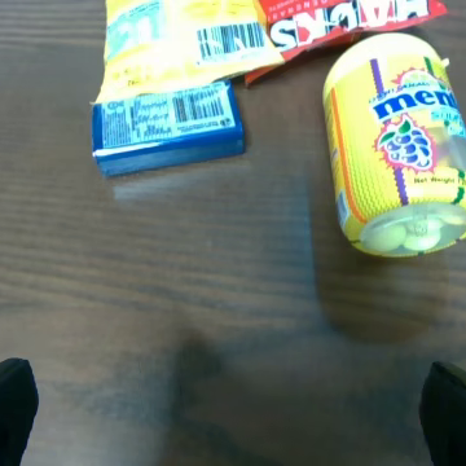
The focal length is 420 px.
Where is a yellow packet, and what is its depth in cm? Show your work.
Location: (183, 43)
Opposite edges: (105, 51), (277, 51)
Size in the image = 277 - 105 = 172 px
Real size ≈ 10.2 cm
Distance from the camera = focal length * real size / size in the image = 420 * 10.2 / 172 = 24.9 cm
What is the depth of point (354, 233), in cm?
16.7
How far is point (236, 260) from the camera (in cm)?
20.1
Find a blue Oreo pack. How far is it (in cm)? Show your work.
Location: (171, 128)
Opposite edges: (92, 142), (238, 116)
Size in the image = sqrt((238 - 92)^2 + (142 - 116)^2) = 148 px
Real size ≈ 7.6 cm
Distance from the camera = focal length * real size / size in the image = 420 * 7.6 / 148 = 21.6 cm
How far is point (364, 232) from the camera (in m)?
0.164
